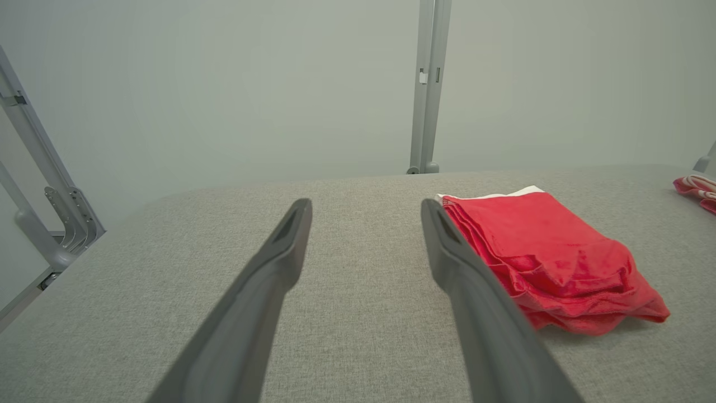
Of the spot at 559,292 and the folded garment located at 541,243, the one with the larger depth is the folded garment located at 541,243.
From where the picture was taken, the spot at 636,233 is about 32 cm away.
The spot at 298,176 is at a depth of 78 cm.
